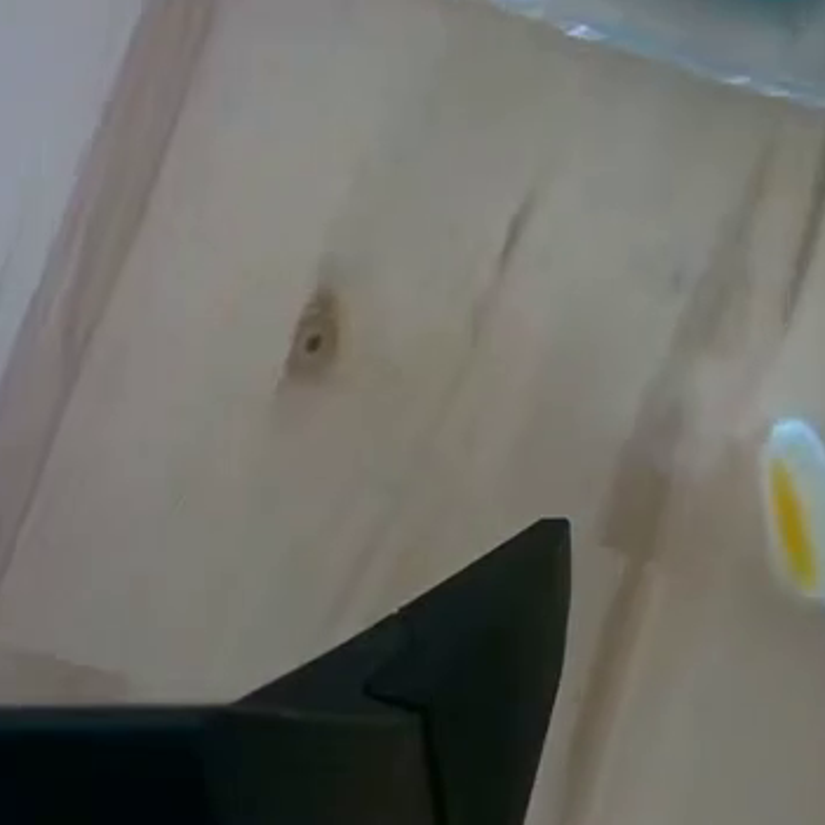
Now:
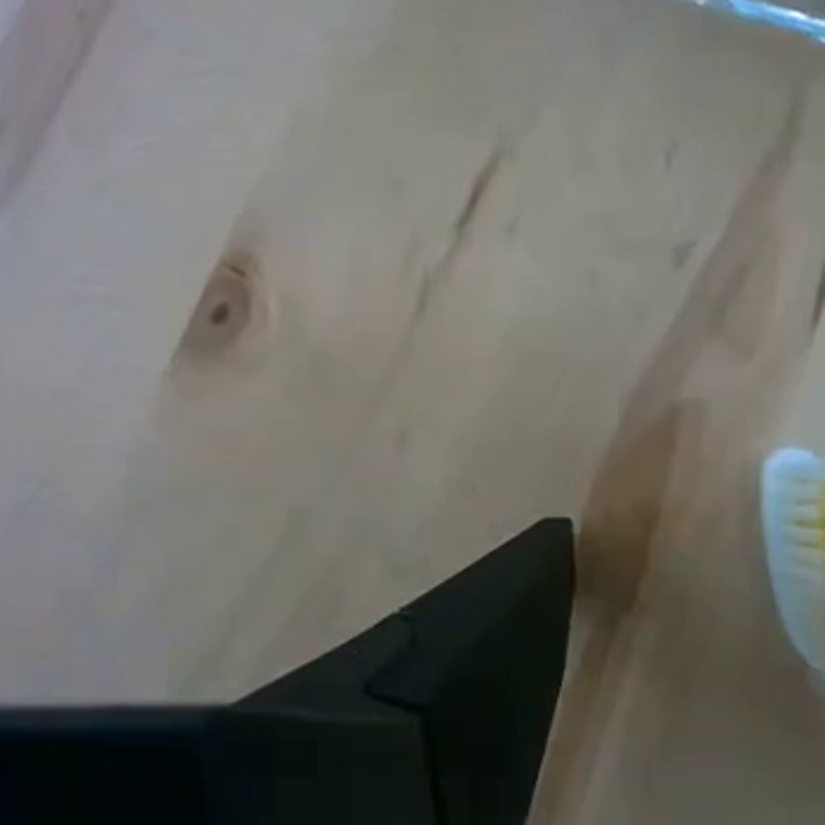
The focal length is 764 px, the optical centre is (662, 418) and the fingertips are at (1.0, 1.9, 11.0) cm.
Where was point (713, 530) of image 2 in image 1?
[714, 494]
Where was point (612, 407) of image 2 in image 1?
[631, 403]
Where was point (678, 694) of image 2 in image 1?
[693, 623]
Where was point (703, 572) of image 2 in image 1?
[707, 527]
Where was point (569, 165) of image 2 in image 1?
[586, 209]
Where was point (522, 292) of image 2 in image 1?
[556, 314]
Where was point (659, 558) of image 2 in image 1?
[672, 518]
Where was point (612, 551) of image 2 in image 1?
[633, 516]
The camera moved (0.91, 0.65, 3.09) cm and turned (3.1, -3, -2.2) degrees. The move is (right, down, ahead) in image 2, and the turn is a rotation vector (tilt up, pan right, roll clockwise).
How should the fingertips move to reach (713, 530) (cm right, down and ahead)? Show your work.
In image 1: (714, 494)
Lens distortion: small
With the camera's turn undone = (714, 494) rotated by (-3.1, 3, 2.2) degrees = (751, 539)
Disparity in x = 751 - 713 = 38 px
Pixels from centre = 751 - 662 = 89 px
Depth = (focal length * move right - pixels from centre * move ahead) / disparity = (764 * 0.91 - 89 * 3.09) / 38 = (695.24 - 275.01) / 38 = 420.23 / 38 = 11.1 cm
Right of the camera = (x - centre x) * depth / focal length = (713 - 662) * 11.1 / 764 = 0.7 cm
Down from the camera = (y - centre y) * depth / focal length = (530 - 418) * 11.1 / 764 = 1.6 cm
From the fingertips = (right, down, depth) - fingertips = (0.7, 1.6, 11.1) - (1.0, 1.9, 11.0) = (-0.3, -0.3, 0.1) cm
Is that point where the fingertips would close? yes
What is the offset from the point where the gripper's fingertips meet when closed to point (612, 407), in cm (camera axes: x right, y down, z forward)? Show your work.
In image 1: (631, 403)
Lens distortion: small
With the camera's turn undone = (631, 403) rotated by (-3.1, 3, 2.2) degrees = (671, 444)
Disparity in x = 671 - 612 = 59 px
Pixels from centre = 671 - 662 = 9 px
Depth = (focal length * move right - pixels from centre * move ahead) / disparity = (764 * 0.91 - 9 * 3.09) / 59 = (695.24 - 27.81) / 59 = 667.43 / 59 = 11.3 cm
Right of the camera = (x - centre x) * depth / focal length = (612 - 662) * 11.3 / 764 = -0.7 cm
Down from the camera = (y - centre y) * depth / focal length = (407 - 418) * 11.3 / 764 = -0.2 cm
From the fingertips = (right, down, depth) - fingertips = (-0.7, -0.2, 11.3) - (1.0, 1.9, 11.0) = (-1.7, -2.1, 0.3) cm
Is that point where the fingertips would close? no
